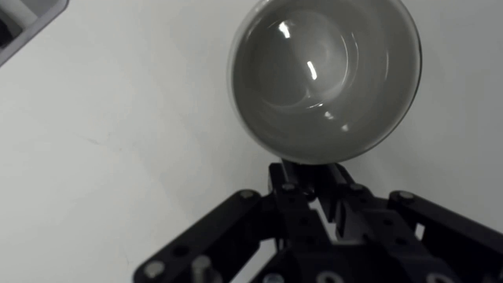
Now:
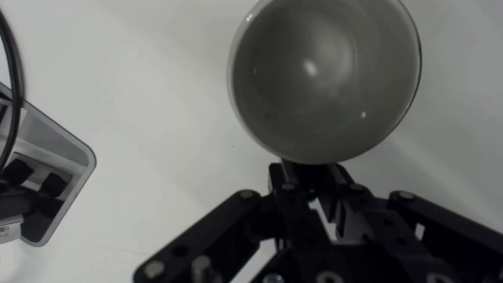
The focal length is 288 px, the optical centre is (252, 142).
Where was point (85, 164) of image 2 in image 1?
[52, 2]
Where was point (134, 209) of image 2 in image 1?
[99, 81]
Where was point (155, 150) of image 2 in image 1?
[149, 11]
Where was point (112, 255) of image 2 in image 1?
[52, 133]
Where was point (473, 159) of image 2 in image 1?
[478, 122]
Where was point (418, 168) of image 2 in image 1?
[426, 117]
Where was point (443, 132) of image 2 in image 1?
[463, 84]
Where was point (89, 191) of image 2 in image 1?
[46, 41]
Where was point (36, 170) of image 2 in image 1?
out of view
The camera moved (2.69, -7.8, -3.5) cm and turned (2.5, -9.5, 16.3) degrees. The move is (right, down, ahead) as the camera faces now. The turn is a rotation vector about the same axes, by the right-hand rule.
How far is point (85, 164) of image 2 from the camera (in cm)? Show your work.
Same point in image 1: (52, 2)
Lens distortion: small
With the camera's turn undone = (52, 2) rotated by (-2.5, 9.5, -16.3) degrees = (93, 78)
Parallax in y = 78 - 164 = -86 px
Pixels from centre = 78 - 142 = -64 px
Depth = (focal length × move down - pixels from centre × move ahead) / parallax = (288 × (-7.8) - (-64) × (-3.5)) / (-86) = (-2246.4 - 224) / (-86) = -2470.4 / (-86) = 28.7 cm
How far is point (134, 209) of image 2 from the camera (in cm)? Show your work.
Same point in image 1: (99, 81)
Lens distortion: small
With the camera's turn undone = (99, 81) rotated by (-2.5, 9.5, -16.3) degrees = (148, 133)
Parallax in y = 133 - 209 = -76 px
Pixels from centre = 133 - 142 = -9 px
Depth = (focal length × move down - pixels from centre × move ahead) / parallax = (288 × (-7.8) - (-9) × (-3.5)) / (-76) = (-2246.4 - 31.5) / (-76) = -2277.9 / (-76) = 30.0 cm
